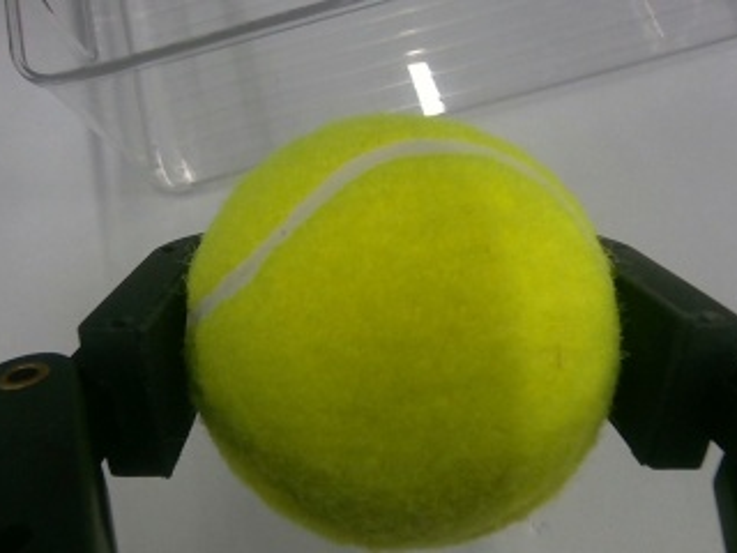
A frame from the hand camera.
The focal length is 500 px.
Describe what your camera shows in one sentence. A fuzzy yellow tennis ball with a white seam is held between two black gripper fingers, with a clear plastic container on a pale surface behind it.
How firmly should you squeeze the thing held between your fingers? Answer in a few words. Gently but securely.
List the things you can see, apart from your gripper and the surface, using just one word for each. Ball, container
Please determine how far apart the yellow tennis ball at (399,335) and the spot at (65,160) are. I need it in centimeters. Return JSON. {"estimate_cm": 19.4}
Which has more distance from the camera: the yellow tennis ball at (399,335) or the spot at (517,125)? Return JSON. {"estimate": "spot at (517,125)"}
